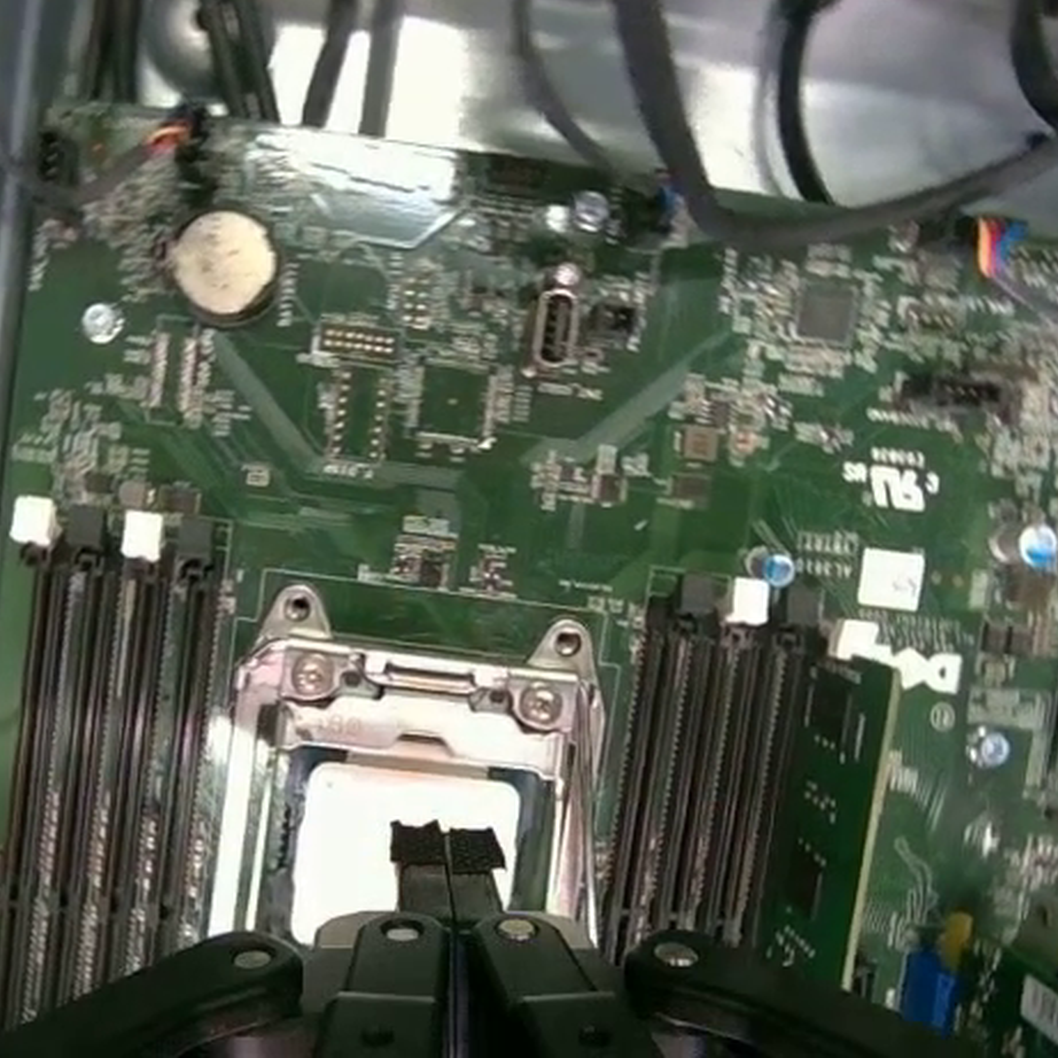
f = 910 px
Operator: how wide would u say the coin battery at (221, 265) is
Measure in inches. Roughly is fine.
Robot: 1 in.
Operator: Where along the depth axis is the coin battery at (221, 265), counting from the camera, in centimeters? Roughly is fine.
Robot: 18 cm.
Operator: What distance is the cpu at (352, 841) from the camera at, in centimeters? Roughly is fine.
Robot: 18 cm.
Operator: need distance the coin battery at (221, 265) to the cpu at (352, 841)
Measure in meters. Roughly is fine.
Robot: 0.12 m.
